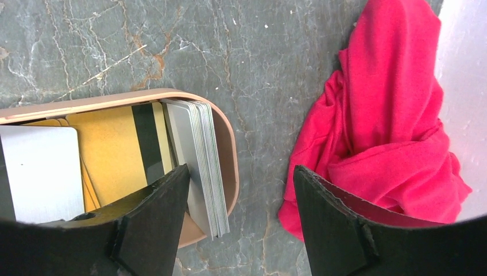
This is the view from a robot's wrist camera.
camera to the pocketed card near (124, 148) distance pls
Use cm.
roughly 16.0 cm
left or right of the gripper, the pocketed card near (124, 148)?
left
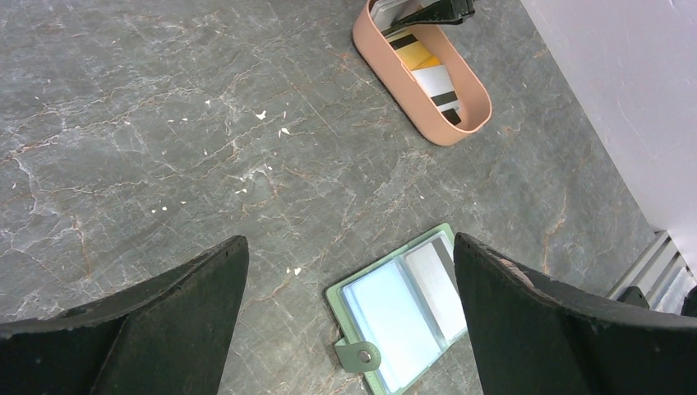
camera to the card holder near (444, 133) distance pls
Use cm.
roughly 39.3 cm
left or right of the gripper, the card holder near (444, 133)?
right
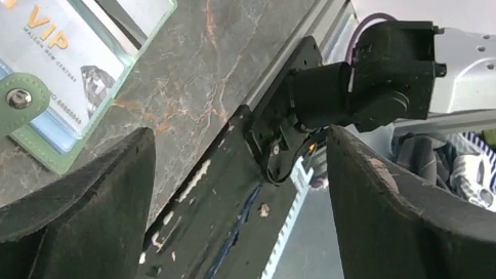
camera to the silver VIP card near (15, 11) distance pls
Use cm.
roughly 22.2 cm
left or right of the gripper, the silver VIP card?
left
